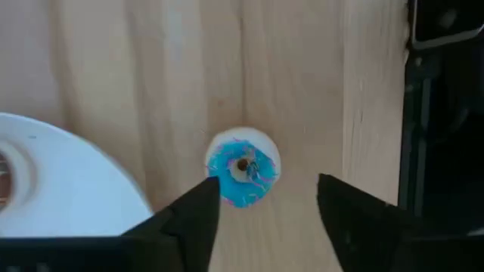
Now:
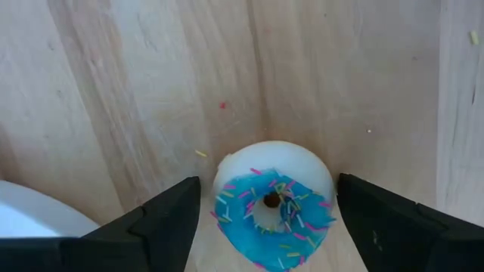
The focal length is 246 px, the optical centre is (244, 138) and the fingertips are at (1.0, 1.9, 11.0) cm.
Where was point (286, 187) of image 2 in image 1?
[252, 151]
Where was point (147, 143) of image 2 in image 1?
[170, 125]
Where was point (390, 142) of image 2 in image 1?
[312, 139]
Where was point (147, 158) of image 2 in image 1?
[168, 132]
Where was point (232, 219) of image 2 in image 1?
[218, 168]
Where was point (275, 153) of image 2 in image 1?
[247, 133]
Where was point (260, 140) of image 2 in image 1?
[239, 124]
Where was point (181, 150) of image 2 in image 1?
[190, 129]
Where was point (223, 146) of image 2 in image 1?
[216, 127]
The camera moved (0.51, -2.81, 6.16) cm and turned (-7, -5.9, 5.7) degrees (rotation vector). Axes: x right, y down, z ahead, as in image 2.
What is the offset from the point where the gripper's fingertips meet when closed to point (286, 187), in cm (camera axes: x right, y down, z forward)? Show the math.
In image 1: (252, 151)
Lens distortion: small
Without the rotation = (252, 151) rotated by (7, 5.9, -5.7) degrees = (277, 119)
Parallax in y = 119 − 187 = -68 px
Pixels from centre = 119 − 138 = -19 px
Depth = (focal length × move down − pixels from centre × move ahead) ÷ parallax = (246 × (-2.81) − (-19) × 6.16) ÷ (-68) = (-691.26 − (-117.04)) ÷ (-68) = -574.22 ÷ (-68) = 8.4 cm
Right of the camera = (x − centre x) × depth ÷ focal length = (286 − 244) × 8.4 ÷ 246 = 1.4 cm
Down from the camera = (y − centre y) × depth ÷ focal length = (187 − 138) × 8.4 ÷ 246 = 1.7 cm
Offset = (right, down, depth) − fingertips = (1.4, 1.7, 8.4) − (1.0, 1.9, 11.0) = (0.4, -0.2, -2.6) cm
Would closing now pinch that exact spot? maybe
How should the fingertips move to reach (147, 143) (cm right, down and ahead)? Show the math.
In image 1: (170, 125)
Lens distortion: small
Without the rotation = (170, 125) rotated by (7, 5.9, -5.7) degrees = (194, 101)
Parallax in x = 194 − 147 = 47 px
Pixels from centre = 194 − 244 = -50 px
Depth = (focal length × move right − pixels from centre × move ahead) ÷ parallax = (246 × 0.51 − (-50) × 6.16) ÷ 47 = (125.46 − (-308)) ÷ 47 = 433.46 ÷ 47 = 9.2 cm
Right of the camera = (x − centre x) × depth ÷ focal length = (147 − 244) × 9.2 ÷ 246 = -3.6 cm
Down from the camera = (y − centre y) × depth ÷ focal length = (143 − 138) × 9.2 ÷ 246 = 0.2 cm
Offset = (right, down, depth) − fingertips = (-3.6, 0.2, 9.2) − (1.0, 1.9, 11.0) = (-4.6, -1.7, -1.8) cm
Would closing now pinch that exact spot? no
